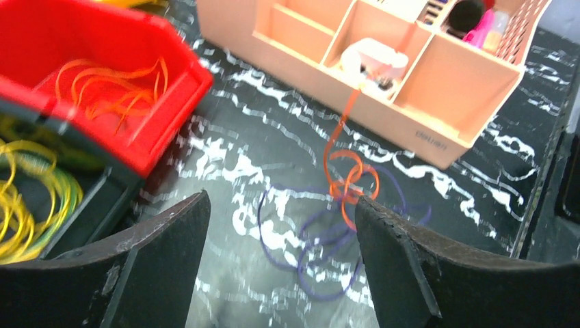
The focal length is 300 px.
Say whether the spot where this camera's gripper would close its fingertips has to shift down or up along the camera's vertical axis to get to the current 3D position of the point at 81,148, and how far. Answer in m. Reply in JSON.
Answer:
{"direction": "up", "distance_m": 0.030}

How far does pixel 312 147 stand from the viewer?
0.299m

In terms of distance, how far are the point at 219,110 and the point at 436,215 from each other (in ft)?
0.782

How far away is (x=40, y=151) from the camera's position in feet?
0.744

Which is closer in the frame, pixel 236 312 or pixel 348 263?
pixel 236 312

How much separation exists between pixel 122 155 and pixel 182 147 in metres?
0.070

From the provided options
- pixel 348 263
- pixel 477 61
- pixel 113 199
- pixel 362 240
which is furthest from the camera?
pixel 477 61

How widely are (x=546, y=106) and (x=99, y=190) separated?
1.626 ft

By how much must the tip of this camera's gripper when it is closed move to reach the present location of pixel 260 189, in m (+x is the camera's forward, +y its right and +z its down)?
(0.120, -0.020, 0.003)

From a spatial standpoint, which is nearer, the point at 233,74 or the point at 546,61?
the point at 233,74

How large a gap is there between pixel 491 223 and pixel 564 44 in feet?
1.202

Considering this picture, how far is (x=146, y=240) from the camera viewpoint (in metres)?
0.088

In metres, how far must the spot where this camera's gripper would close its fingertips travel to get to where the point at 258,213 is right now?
0.113

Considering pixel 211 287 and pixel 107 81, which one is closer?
pixel 211 287

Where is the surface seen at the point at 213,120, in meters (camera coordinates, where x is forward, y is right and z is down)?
(0.303, -0.073, -0.047)

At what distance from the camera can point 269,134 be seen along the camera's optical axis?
0.301 metres

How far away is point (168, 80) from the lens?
29.4 cm

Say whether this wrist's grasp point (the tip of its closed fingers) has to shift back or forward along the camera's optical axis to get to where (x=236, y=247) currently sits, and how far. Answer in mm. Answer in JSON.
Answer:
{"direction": "forward", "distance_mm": 92}

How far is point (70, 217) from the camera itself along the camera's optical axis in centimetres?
19.4

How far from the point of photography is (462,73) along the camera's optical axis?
281mm

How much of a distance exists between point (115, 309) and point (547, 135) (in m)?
0.449

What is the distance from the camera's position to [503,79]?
0.866 ft

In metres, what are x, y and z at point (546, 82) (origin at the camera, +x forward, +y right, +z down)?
(0.392, 0.352, -0.114)

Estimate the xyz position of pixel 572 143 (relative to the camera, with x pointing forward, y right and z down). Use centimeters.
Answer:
(34.0, 33.4, -2.8)

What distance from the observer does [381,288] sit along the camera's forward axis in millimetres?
109

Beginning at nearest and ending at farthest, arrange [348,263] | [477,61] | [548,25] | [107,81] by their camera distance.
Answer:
1. [348,263]
2. [477,61]
3. [107,81]
4. [548,25]

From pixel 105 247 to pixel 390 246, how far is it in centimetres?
8.9
